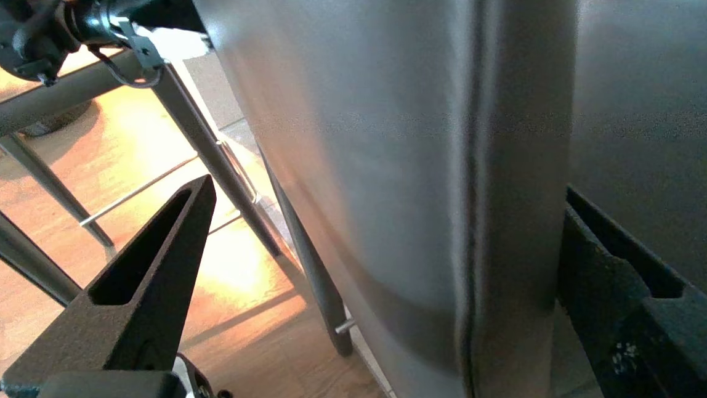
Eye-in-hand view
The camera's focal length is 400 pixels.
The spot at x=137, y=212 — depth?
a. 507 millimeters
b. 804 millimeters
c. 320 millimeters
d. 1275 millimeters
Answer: d
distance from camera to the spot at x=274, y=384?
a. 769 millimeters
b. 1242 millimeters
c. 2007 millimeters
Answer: a
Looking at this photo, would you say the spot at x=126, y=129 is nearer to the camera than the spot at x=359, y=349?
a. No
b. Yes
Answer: a
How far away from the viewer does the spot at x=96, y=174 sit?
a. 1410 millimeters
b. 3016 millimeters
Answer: a
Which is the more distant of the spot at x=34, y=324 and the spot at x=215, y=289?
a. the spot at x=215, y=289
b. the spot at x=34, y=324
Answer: b
